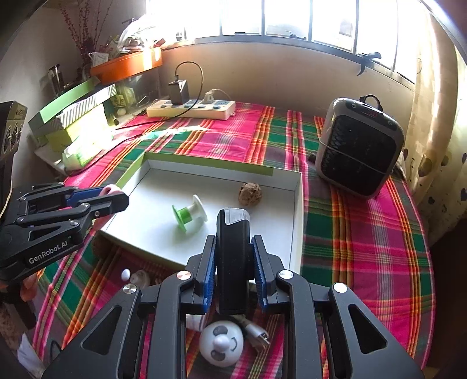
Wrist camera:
[request] How far apart are the brown pitted nut at (250, 194) and the white power strip at (221, 109) in real space, point to point in millimetres?
[reply] 269mm
[request] Looking at the brown pitted nut at (250, 194), how wide is it in millimetres?
[reply] 28mm
[request] Which is farther out, the brown pitted nut at (250, 194) or the white power strip?
[reply] the white power strip
